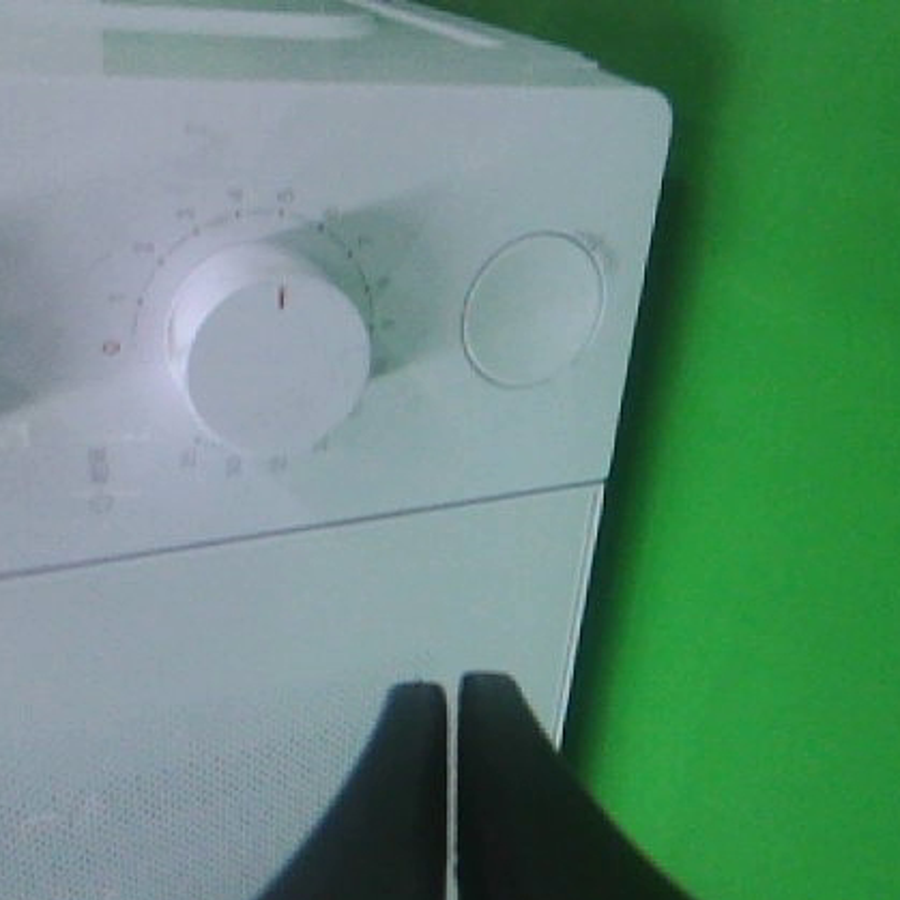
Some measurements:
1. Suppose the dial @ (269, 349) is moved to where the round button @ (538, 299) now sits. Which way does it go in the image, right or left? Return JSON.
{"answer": "right"}
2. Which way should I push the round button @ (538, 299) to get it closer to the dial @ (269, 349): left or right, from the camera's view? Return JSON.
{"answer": "left"}
